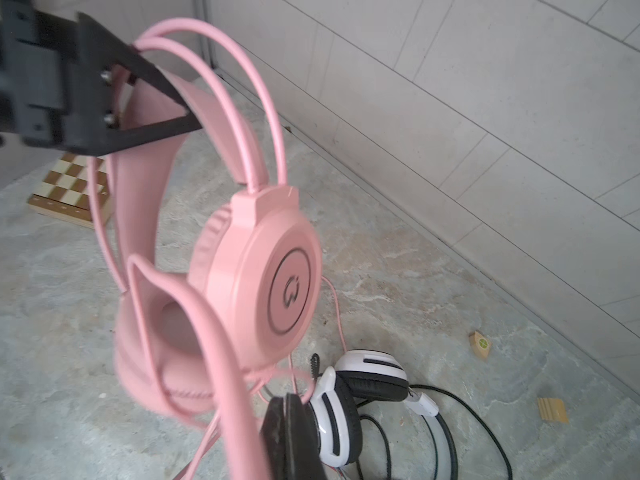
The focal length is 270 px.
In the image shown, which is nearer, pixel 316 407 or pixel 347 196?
pixel 316 407

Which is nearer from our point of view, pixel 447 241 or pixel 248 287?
pixel 248 287

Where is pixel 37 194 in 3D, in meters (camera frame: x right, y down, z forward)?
(-0.489, -0.076, 0.410)

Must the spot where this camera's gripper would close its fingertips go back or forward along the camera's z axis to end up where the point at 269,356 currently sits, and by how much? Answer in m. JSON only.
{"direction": "forward", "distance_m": 0.065}

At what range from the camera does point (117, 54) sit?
0.145m

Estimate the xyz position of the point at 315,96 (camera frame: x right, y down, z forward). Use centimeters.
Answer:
(-1.5, -28.5, 60.2)

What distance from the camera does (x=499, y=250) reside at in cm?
55.7

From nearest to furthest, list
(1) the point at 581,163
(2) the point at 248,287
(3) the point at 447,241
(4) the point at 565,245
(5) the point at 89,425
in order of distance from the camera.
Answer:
(2) the point at 248,287, (5) the point at 89,425, (1) the point at 581,163, (4) the point at 565,245, (3) the point at 447,241

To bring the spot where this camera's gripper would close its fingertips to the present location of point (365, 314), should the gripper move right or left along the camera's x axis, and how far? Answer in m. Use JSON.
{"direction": "right", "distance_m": 0.090}

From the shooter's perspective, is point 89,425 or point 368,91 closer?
point 89,425

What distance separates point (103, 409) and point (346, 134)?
24.72 inches

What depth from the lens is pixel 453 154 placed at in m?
0.505

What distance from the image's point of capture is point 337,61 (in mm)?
529

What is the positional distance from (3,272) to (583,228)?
35.52 inches

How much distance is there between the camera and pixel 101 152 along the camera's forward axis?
0.491 feet

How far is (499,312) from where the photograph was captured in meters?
0.546

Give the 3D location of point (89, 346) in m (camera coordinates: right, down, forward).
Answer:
(-0.350, 0.150, 0.356)

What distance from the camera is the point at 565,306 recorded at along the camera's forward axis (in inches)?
21.31

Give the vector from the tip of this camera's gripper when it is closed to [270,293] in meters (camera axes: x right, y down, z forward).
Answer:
(-0.014, -0.028, 0.054)

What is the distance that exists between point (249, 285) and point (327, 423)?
264 millimetres

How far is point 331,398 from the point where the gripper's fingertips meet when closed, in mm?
271

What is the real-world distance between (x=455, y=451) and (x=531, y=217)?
36.4 centimetres

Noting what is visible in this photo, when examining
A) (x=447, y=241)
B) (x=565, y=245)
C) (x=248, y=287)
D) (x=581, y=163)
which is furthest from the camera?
(x=447, y=241)

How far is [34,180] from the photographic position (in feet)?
1.480

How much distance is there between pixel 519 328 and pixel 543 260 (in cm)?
12.1

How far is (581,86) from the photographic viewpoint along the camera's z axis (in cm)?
37.3

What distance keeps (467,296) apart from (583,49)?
0.354 metres
